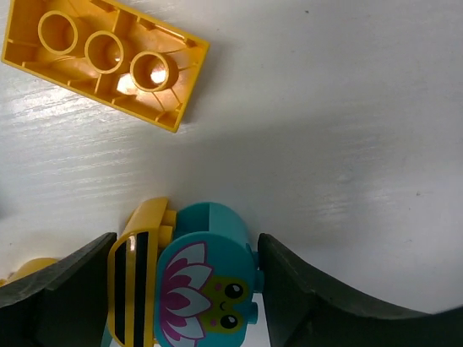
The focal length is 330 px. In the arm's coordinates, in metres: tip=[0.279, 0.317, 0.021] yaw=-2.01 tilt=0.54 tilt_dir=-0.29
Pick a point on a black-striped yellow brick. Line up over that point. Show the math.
Black-striped yellow brick: at (134, 291)
Going straight down, the gripper lands at: (187, 242)
Gap right in the image ≈ -0.013 m
Gap up in the image ≈ -0.002 m
Image right, in the arm's axes = (cos(yaw), sin(yaw)) = (cos(-2.01), sin(-2.01)) = (-0.425, -0.905)
Image up, in the arm's axes = (-sin(yaw), cos(yaw)) = (0.905, -0.425)
Move = gap right × image right + gap up × image up = -0.013 × (-0.425, -0.905) + (-0.002) × (0.905, -0.425) = (0.004, 0.013) m
Goal = tip + move = (0.279, 0.317) + (0.004, 0.013) = (0.283, 0.330) m
Length of the move = √(0.004² + 0.013²) = 0.014 m
Lined up already (within 0.02 m)? 0.014 < 0.02, so yes
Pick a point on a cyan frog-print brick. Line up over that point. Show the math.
Cyan frog-print brick: at (209, 291)
Going straight down, the gripper lands at: (187, 242)
Gap right in the image ≈ 0.013 m
Gap up in the image ≈ -0.001 m
Image right, in the arm's axes = (cos(yaw), sin(yaw)) = (cos(-2.01), sin(-2.01)) = (-0.425, -0.905)
Image up, in the arm's axes = (-sin(yaw), cos(yaw)) = (0.905, -0.425)
Move = gap right × image right + gap up × image up = 0.013 × (-0.425, -0.905) + (-0.001) × (0.905, -0.425) = (-0.006, -0.011) m
Goal = tip + move = (0.279, 0.317) + (-0.006, -0.011) = (0.273, 0.306) m
Length of the move = √((-0.006)² + (-0.011)²) = 0.013 m
Lined up already (within 0.02 m)? 0.013 < 0.02, so yes
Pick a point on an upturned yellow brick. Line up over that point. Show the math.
Upturned yellow brick: at (106, 62)
Going straight down, the gripper lands at: (187, 242)
Gap right in the image ≈ -0.028 m
Gap up in the image ≈ 0.075 m
Image right, in the arm's axes = (cos(yaw), sin(yaw)) = (cos(-2.01), sin(-2.01)) = (-0.425, -0.905)
Image up, in the arm's axes = (-sin(yaw), cos(yaw)) = (0.905, -0.425)
Move = gap right × image right + gap up × image up = -0.028 × (-0.425, -0.905) + 0.075 × (0.905, -0.425) = (0.080, -0.007) m
Goal = tip + move = (0.279, 0.317) + (0.080, -0.007) = (0.359, 0.310) m
Length of the move = √(0.080² + (-0.007)²) = 0.080 m
Lined up already (within 0.02 m)? 0.080 ≥ 0.02, so no
